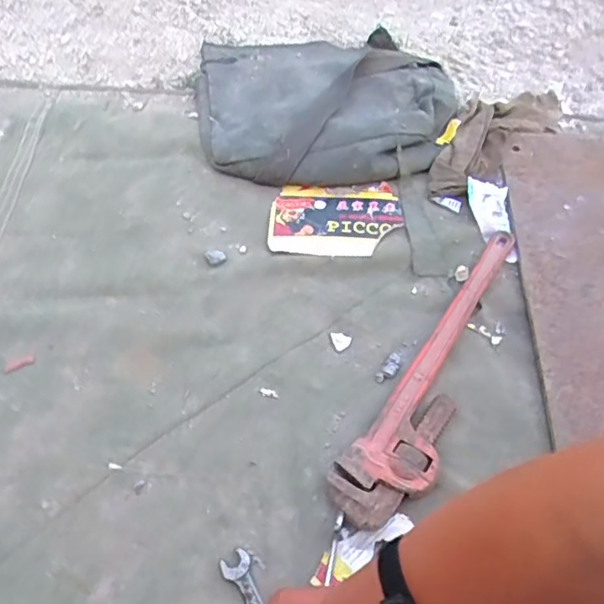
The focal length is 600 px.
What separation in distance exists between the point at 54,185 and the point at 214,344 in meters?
0.312

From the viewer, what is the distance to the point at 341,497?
1.894ft

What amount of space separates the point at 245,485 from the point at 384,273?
0.288 meters

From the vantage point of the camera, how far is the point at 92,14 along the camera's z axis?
961 millimetres

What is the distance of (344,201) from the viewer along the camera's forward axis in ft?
2.488

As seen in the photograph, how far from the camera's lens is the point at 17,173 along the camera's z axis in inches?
30.38

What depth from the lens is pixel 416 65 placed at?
2.854 feet

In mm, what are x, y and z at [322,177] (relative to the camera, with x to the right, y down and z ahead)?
(26, -158, 756)

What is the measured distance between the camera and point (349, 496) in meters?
0.577

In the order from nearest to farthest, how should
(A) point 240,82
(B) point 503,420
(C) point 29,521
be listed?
1. (C) point 29,521
2. (B) point 503,420
3. (A) point 240,82

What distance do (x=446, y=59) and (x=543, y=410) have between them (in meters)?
0.570

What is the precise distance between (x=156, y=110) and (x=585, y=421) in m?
0.685

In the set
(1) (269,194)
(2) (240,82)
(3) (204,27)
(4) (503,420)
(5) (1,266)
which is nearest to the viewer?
(4) (503,420)

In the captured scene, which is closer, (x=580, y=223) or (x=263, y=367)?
(x=263, y=367)

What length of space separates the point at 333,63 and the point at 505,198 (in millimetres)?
328

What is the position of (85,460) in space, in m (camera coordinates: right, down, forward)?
(-0.217, 0.159, 0.596)

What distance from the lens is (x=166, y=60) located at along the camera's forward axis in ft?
3.014

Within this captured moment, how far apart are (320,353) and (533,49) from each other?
0.604 m

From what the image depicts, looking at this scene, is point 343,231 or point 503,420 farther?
point 343,231

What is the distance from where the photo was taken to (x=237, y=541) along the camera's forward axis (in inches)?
22.11

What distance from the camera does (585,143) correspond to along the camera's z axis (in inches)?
31.35

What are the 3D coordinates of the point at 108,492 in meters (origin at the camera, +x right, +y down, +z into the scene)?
(-0.189, 0.187, 0.583)

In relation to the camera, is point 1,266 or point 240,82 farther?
point 240,82
